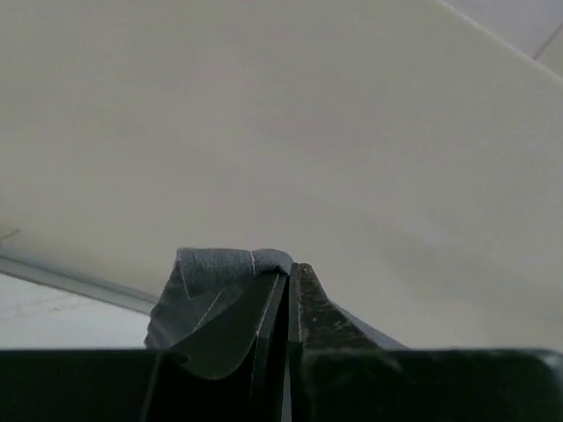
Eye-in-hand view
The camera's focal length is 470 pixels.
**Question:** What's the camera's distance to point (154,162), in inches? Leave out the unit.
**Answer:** 23.1

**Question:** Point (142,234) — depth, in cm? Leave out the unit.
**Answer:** 66.3

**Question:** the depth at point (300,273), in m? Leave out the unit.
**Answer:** 0.129

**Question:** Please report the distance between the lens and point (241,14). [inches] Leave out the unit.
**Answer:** 18.6

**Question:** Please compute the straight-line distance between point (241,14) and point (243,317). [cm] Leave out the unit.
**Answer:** 43.8

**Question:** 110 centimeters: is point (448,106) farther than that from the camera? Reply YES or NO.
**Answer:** NO

